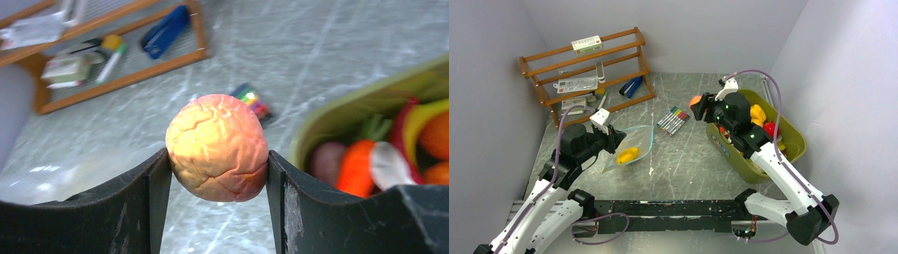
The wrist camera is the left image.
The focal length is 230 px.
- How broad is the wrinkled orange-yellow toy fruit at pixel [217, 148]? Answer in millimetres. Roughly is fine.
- 55 mm
